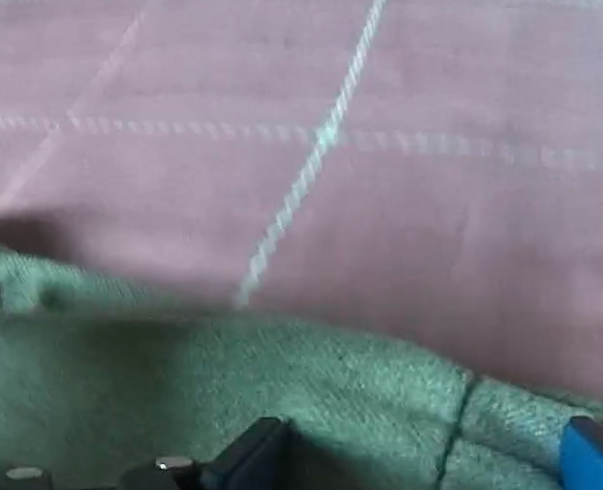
* **point column 55, row 307 vs point column 481, row 251 nearer camera:** point column 55, row 307
* **distance from camera to point column 171, row 91 (centimetres):** 35
* **camera-to-point column 544, row 326 distance (centimetres):** 21
* **depth of point column 204, row 235 (centimetres):** 27
* **camera depth of point column 531, row 165 (centimetres):** 27
* **point column 204, row 235 to point column 481, row 251 dist (centimetres):** 11
* **depth reading for point column 456, row 257 (centimetres):** 24
